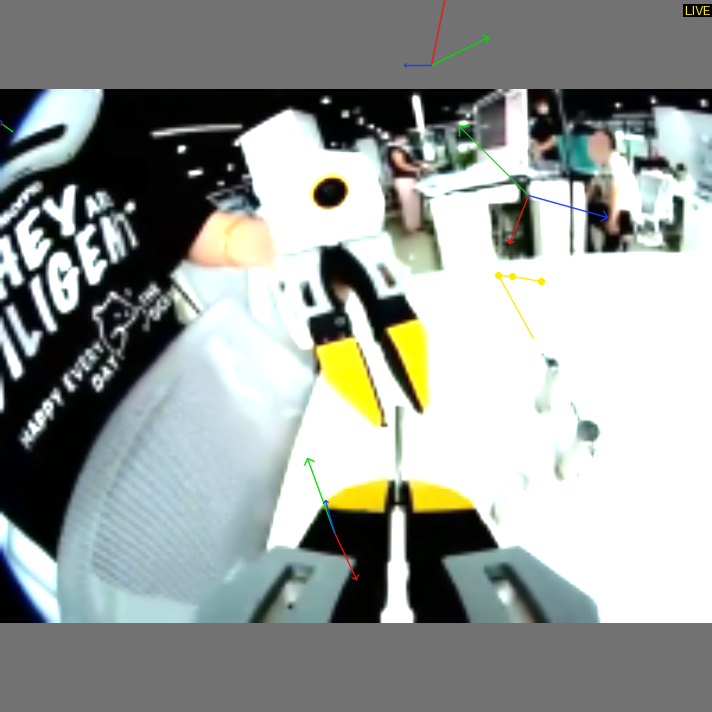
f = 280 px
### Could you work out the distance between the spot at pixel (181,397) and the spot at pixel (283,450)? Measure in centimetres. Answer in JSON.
{"value_cm": 13.7}

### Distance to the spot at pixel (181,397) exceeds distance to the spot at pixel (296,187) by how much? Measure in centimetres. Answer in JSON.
{"value_cm": 10.3}

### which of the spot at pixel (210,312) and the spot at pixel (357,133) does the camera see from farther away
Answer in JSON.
{"value": "spot at pixel (357,133)"}

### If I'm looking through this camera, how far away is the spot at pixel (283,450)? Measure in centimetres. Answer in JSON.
{"value_cm": 32.0}

